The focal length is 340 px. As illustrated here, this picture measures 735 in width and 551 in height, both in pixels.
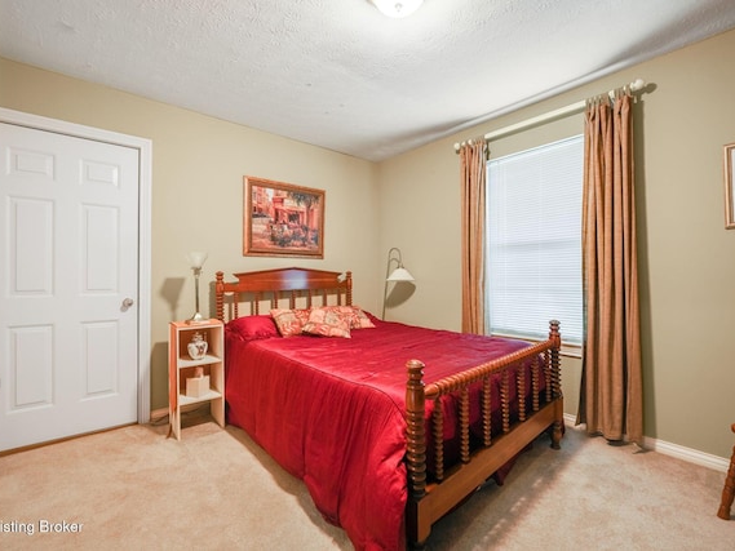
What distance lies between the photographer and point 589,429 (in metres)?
2.60

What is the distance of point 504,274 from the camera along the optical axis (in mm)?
3293

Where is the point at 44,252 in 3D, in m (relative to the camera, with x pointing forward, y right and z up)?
(2.32, -2.30, 0.17)

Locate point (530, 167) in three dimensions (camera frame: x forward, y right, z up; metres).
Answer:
(3.10, 1.44, 0.97)

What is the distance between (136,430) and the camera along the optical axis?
259 cm

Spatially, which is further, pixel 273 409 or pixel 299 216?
pixel 299 216

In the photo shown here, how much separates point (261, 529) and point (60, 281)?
87.7 inches

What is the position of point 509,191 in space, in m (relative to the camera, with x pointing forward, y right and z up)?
(3.25, 1.32, 0.79)

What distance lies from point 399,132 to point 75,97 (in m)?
2.76

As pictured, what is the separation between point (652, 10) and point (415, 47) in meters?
1.32

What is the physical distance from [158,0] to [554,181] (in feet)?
9.93

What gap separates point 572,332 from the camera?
287cm

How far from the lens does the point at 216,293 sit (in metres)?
3.04

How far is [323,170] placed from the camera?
12.9ft

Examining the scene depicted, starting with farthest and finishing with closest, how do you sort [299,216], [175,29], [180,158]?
[299,216], [180,158], [175,29]

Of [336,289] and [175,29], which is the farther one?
[336,289]

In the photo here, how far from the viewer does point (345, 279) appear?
4.08 metres

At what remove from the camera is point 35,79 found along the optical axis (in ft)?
7.51

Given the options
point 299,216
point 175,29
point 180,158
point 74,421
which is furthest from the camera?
point 299,216

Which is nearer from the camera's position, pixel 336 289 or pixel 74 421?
pixel 74 421

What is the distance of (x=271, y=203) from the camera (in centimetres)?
348

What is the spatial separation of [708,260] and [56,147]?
4479 millimetres

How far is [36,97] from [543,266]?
13.4 feet
